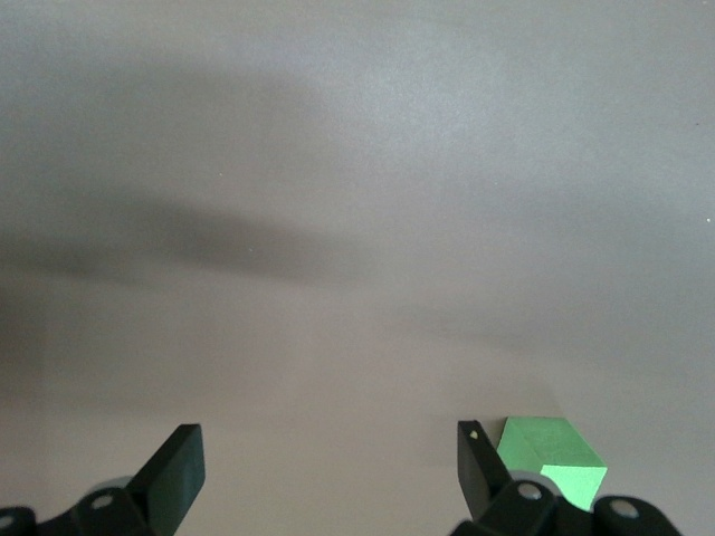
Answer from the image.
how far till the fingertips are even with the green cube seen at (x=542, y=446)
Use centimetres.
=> 18.5 cm
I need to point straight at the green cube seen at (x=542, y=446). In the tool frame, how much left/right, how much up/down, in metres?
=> right: 0.166 m and down: 0.112 m
